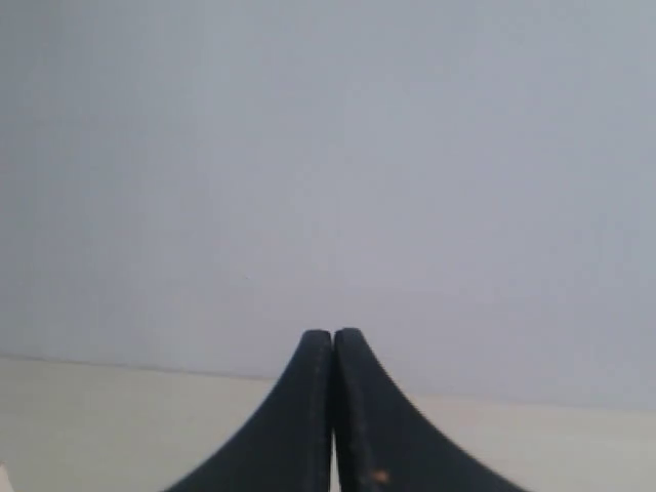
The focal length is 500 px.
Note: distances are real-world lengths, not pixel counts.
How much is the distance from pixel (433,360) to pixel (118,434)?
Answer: Approx. 41.1 cm
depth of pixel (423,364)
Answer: Approx. 68.9 cm
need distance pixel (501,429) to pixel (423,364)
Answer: Approx. 12.1 cm
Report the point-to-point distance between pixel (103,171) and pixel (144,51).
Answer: Approx. 16.9 cm
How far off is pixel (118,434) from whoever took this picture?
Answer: Approx. 63.0 cm
